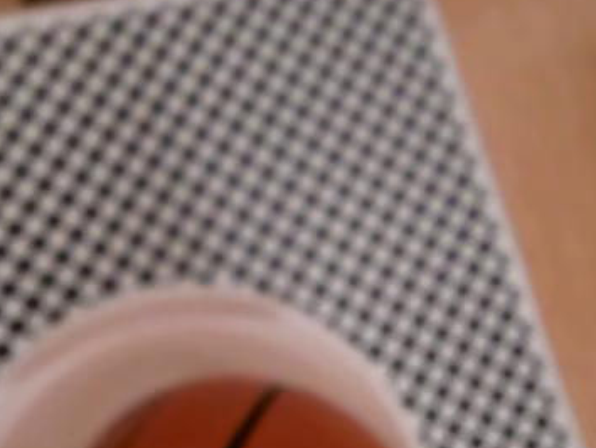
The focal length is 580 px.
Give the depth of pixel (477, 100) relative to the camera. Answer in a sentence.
I'd say 23.1cm.

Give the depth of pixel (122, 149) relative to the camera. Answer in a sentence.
I'd say 19.1cm.

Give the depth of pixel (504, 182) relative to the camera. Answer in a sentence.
I'd say 23.1cm.

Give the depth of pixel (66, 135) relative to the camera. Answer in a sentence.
I'd say 18.6cm.

